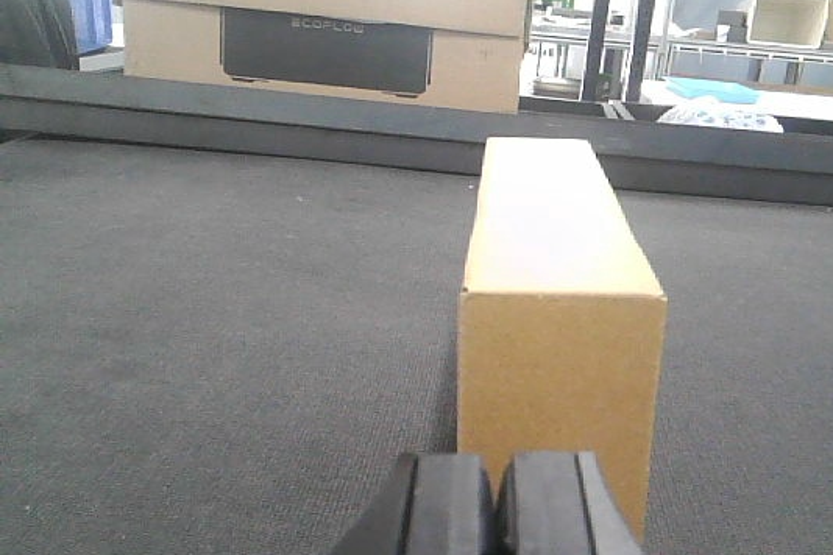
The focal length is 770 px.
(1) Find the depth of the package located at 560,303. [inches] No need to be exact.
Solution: 8 inches
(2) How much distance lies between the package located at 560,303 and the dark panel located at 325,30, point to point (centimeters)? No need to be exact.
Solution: 82 centimeters
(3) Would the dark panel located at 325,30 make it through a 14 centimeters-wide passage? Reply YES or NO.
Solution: YES
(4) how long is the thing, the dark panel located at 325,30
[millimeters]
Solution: 256 millimeters
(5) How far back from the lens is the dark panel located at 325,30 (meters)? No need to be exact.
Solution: 0.93 meters
